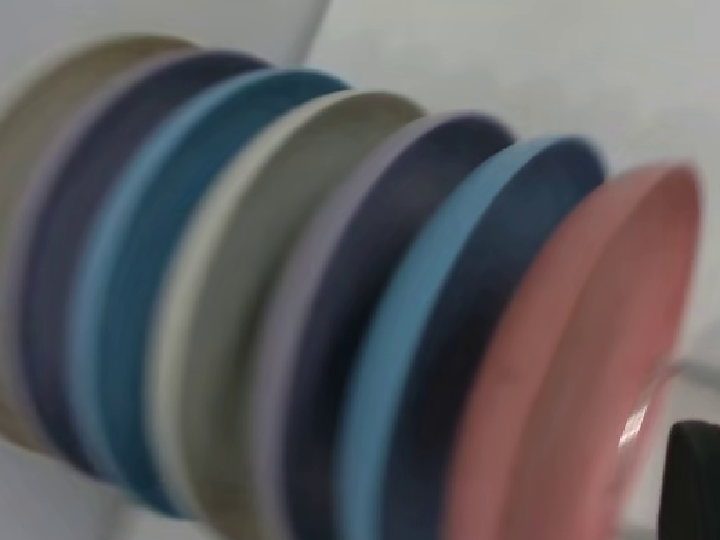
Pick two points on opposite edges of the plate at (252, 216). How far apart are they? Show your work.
Actual size ≈ 14.6 cm
Edges: (192, 512), (327, 96)
Size in the image = √((327 − 192)² + (512 − 96)²) = 437 px
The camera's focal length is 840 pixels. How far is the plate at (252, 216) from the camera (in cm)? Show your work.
Depth = focal length × actual size ÷ size in the image = 840 × 14.6 ÷ 437 = 28.1 cm
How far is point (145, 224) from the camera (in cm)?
26.6
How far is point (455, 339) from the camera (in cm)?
25.2
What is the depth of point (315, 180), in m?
0.291
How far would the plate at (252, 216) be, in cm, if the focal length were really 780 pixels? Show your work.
Depth = focal length × actual size ÷ size in the image = 780 × 14.6 ÷ 437 = 26.1 cm
